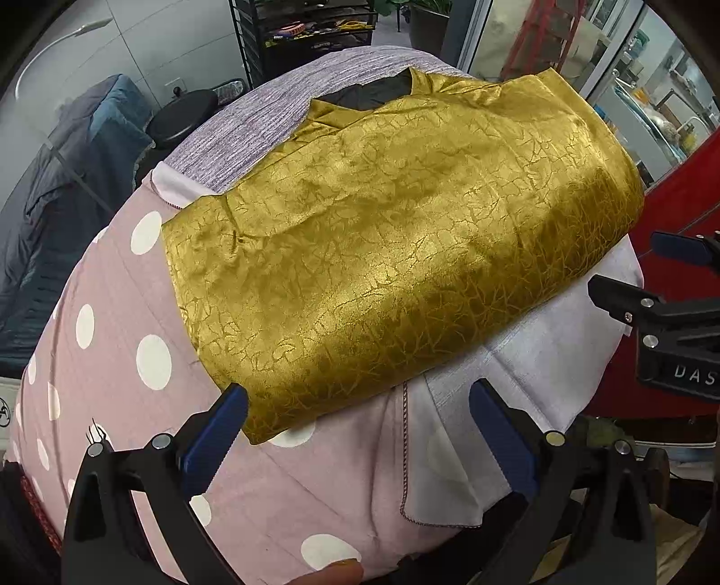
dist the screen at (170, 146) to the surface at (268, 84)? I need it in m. There isn't a screen in this view.
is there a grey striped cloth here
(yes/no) yes
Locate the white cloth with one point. (540, 360)
